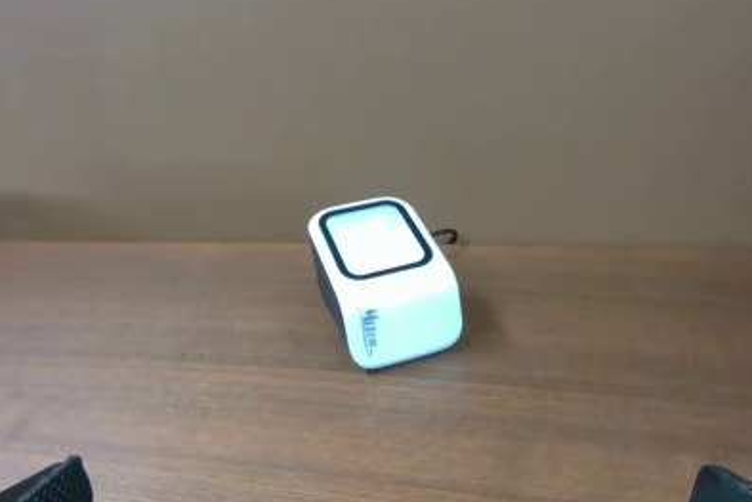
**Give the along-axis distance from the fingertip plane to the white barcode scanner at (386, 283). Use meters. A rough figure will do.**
0.33 m

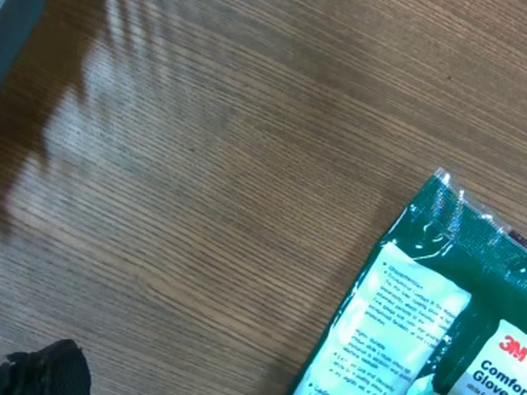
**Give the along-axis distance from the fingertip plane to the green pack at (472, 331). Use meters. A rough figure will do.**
0.11 m

